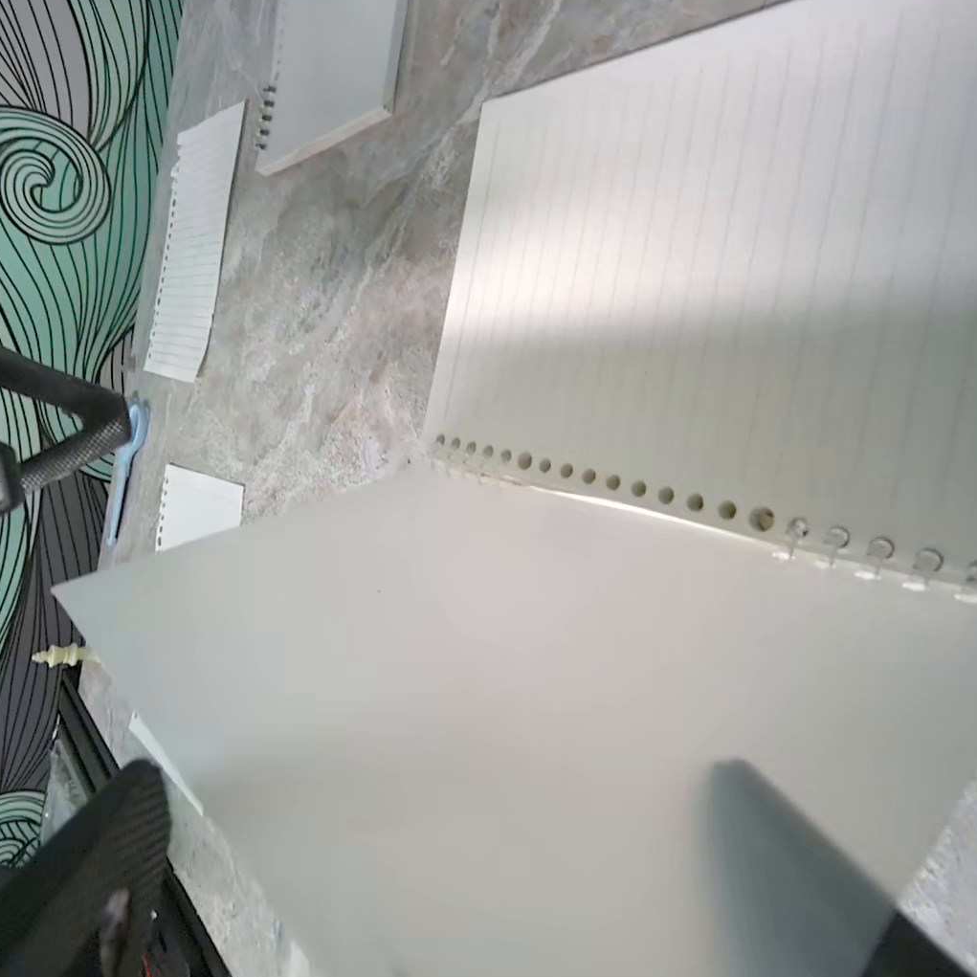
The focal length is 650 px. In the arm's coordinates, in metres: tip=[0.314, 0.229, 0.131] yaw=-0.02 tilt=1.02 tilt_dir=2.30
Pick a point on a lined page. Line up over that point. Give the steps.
Lined page: at (787, 306)
Going straight down, the gripper lands at: (770, 703)
Gap right in the picture ≈ 0.016 m
Gap up in the picture ≈ 0.103 m
Picture right, in the arm's axes = (cos(yaw), sin(yaw)) = (cos(-0.02), sin(-0.02)) = (1.000, -0.020)
Picture up, in the arm's axes = (-sin(yaw), cos(yaw)) = (0.020, 1.000)
Move = gap right × picture right + gap up × picture up = 0.016 × (1.000, -0.020) + 0.103 × (0.020, 1.000) = (0.018, 0.103) m
New position = tip + move = (0.314, 0.229) + (0.018, 0.103) = (0.332, 0.332) m
Length of the move = √(0.018² + 0.103²) = 0.105 m
Lined up to begin with (within 0.02 m)? 0.105 ≥ 0.02, so no
